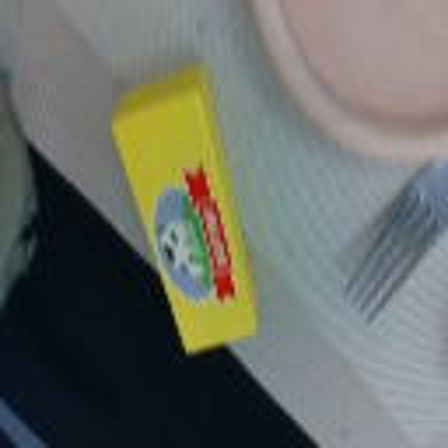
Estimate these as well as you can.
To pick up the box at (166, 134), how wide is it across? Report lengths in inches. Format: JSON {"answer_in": 1.5}
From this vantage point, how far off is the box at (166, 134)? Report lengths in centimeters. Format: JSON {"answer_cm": 16.0}
